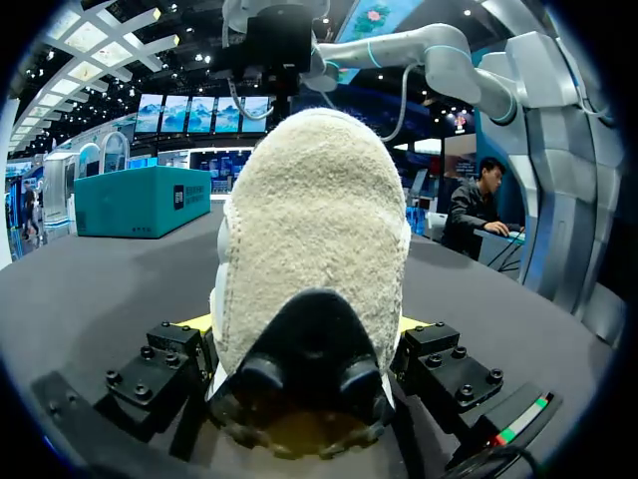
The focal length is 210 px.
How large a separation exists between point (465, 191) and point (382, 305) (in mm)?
1522

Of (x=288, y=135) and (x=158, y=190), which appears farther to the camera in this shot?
(x=158, y=190)

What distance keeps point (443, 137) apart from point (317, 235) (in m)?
5.607

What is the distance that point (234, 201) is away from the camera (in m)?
0.069

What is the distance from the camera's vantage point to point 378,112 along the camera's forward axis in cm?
300.8

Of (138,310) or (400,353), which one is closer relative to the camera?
(400,353)

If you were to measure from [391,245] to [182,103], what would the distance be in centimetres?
600.3

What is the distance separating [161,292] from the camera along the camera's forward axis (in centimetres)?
16.5

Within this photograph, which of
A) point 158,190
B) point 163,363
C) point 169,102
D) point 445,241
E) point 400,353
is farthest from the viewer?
point 169,102

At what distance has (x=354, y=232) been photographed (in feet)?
0.211

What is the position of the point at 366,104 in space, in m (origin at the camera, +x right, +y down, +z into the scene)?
(0.911, -2.286, 2.977)

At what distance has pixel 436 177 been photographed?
4.137m

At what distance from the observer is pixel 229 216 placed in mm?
68

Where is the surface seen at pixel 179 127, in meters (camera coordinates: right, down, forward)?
(-3.302, -2.780, 3.943)

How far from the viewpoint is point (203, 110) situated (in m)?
3.966

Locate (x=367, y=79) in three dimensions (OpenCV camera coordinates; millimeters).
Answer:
(1046, -3056, 3094)

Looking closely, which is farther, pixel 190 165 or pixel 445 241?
pixel 190 165

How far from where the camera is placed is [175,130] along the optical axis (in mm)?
3936

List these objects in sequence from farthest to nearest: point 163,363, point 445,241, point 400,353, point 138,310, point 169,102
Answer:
point 169,102 → point 445,241 → point 138,310 → point 400,353 → point 163,363

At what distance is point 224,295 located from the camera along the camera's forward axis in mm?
64

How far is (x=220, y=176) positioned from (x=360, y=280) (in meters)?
5.280

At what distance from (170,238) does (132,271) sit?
164 mm

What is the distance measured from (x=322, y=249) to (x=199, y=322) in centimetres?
6.8
